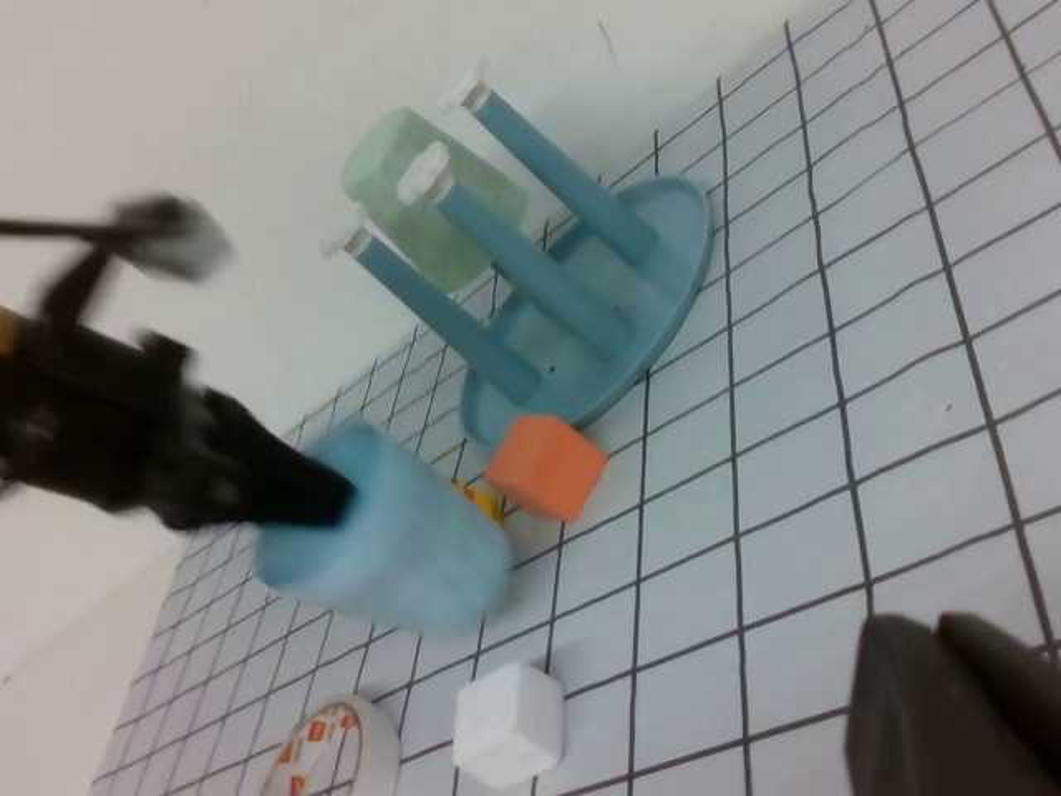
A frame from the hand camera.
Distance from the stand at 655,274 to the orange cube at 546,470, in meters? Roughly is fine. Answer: Roughly 0.13 m
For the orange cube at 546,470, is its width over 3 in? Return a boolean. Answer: False
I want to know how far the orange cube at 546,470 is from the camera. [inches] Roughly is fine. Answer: Roughly 16 in
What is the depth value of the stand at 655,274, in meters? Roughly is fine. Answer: Roughly 0.48 m
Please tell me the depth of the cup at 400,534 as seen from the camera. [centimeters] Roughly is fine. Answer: Roughly 35 cm
